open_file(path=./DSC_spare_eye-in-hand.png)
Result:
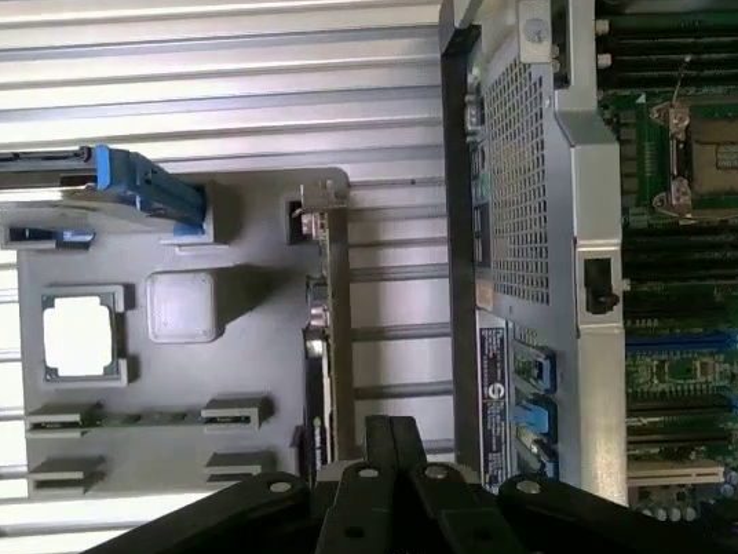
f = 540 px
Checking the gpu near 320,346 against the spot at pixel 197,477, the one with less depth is the gpu near 320,346.
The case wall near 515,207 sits 26cm from the camera.
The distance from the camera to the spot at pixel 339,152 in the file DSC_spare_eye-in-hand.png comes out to 36cm.
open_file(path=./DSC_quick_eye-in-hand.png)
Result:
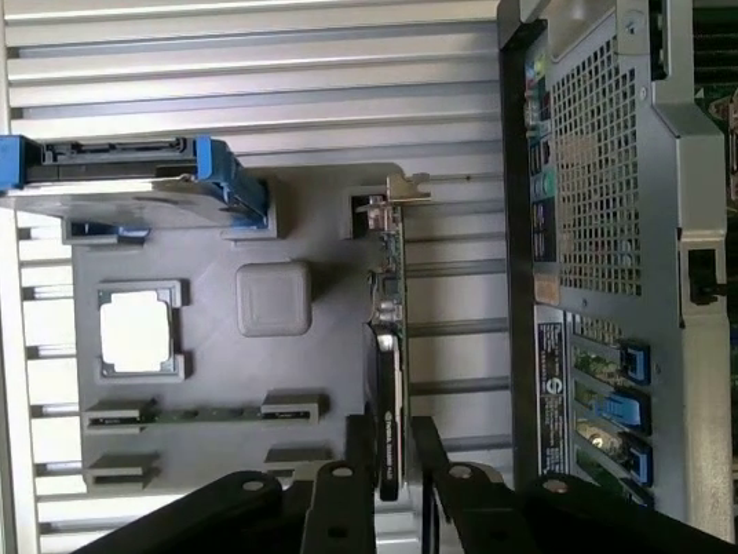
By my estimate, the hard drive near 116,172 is 20cm from the camera.
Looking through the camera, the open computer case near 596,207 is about 26cm away.
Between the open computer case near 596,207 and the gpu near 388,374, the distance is 13cm.
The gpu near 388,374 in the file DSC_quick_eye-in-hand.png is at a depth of 28cm.
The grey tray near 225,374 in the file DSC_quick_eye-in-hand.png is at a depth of 35cm.
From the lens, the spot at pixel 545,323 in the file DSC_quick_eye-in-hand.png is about 35cm away.
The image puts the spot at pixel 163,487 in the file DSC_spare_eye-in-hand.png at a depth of 35cm.
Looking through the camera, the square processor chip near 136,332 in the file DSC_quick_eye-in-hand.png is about 33cm away.
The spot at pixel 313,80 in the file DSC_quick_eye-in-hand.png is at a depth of 36cm.
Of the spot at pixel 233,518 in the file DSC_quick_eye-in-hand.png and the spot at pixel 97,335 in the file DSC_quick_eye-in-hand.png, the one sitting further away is the spot at pixel 97,335 in the file DSC_quick_eye-in-hand.png.
